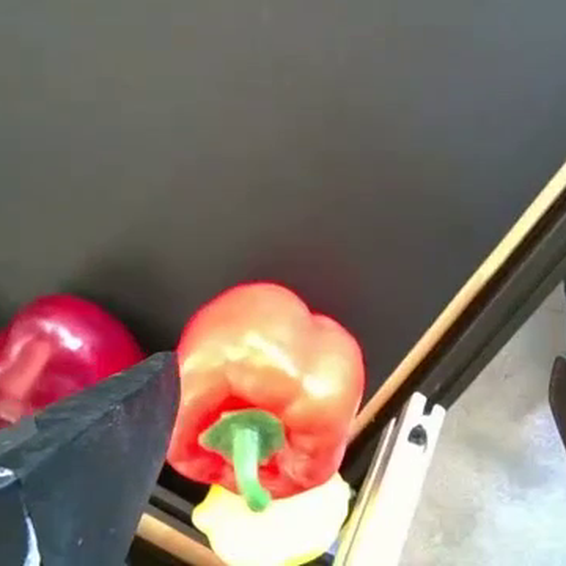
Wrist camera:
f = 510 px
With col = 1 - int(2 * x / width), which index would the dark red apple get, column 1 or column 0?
column 1
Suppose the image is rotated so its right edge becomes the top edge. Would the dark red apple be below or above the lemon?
below
